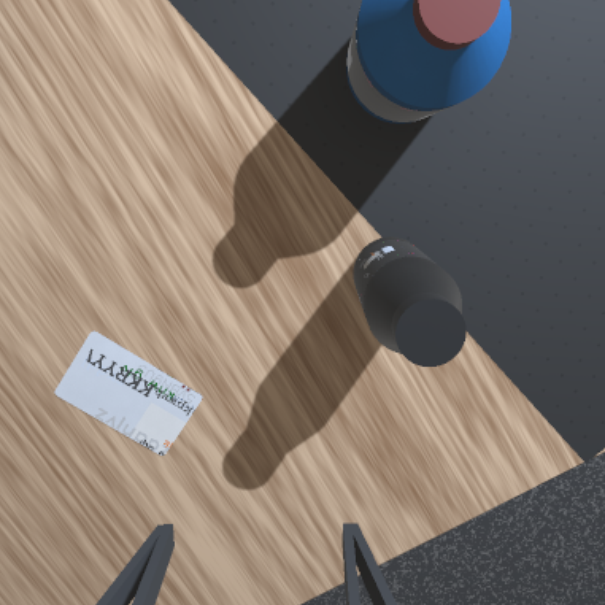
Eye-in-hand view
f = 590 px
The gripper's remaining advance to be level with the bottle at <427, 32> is 11.0cm.
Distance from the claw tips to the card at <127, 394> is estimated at 28.0cm.
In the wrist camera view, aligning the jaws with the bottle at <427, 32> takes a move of 5.7cm to the right and 13.3cm up.
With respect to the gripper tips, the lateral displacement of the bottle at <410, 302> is 5.5cm to the right.
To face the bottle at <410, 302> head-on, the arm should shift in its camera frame up.
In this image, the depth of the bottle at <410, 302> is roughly 25.0cm.
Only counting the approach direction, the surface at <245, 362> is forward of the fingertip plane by 24.7cm.
